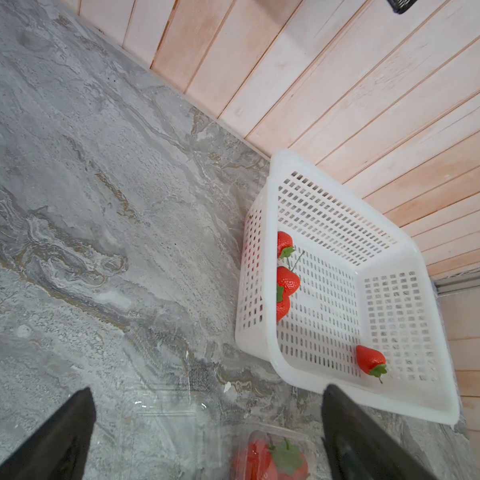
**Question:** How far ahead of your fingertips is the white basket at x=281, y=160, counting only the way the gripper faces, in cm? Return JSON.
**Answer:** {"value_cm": 27.0}

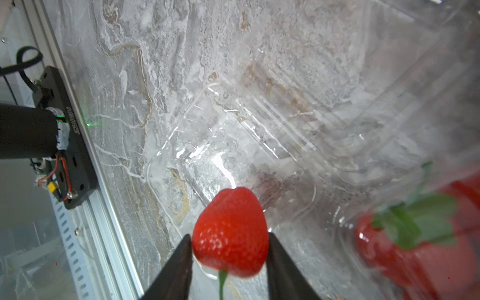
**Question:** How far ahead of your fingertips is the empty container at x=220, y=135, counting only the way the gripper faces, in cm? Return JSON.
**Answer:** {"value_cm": 7.2}

